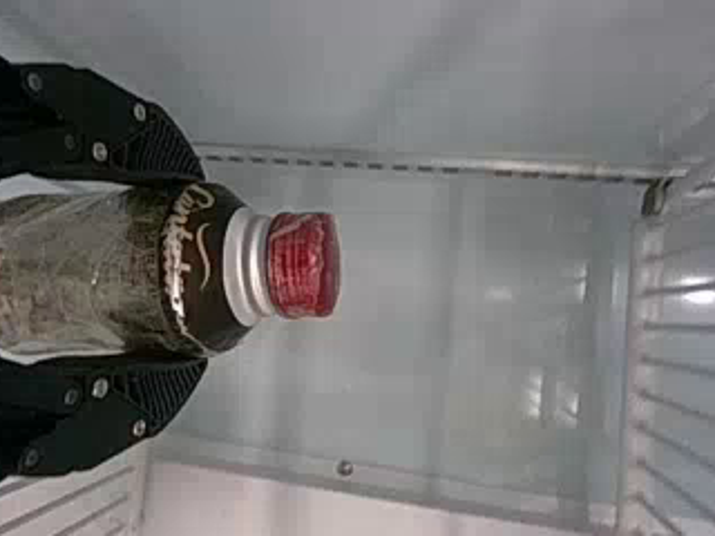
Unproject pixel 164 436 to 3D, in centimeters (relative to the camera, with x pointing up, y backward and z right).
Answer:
(-11.0, -31.4, -12.5)

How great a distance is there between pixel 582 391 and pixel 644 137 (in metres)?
0.145

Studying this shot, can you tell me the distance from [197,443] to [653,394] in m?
0.263

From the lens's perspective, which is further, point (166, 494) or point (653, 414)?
point (166, 494)

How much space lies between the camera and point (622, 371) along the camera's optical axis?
27.3 centimetres

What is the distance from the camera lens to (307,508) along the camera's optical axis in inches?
11.12

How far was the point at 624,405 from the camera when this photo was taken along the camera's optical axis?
0.246m

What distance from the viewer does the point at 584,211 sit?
0.278 m

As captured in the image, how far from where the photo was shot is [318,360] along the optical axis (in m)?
0.304

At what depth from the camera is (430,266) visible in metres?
0.295

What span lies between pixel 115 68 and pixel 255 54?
0.213 ft

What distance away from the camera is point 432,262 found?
29.5 cm

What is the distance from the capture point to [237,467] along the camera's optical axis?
300 mm

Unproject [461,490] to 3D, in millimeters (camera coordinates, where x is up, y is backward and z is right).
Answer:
(-130, -283, 61)

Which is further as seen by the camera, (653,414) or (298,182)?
(298,182)

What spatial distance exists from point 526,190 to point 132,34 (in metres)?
0.216

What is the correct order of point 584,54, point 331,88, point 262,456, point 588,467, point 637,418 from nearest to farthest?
point 584,54
point 331,88
point 637,418
point 588,467
point 262,456

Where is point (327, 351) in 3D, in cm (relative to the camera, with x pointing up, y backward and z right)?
(-5.2, -30.3, -1.9)

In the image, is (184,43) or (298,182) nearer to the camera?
(184,43)

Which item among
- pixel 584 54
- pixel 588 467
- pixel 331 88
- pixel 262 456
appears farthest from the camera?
pixel 262 456

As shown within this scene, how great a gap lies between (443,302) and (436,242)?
3.7 cm

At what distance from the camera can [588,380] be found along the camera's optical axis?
10.85 inches

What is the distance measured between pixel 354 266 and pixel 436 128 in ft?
0.356
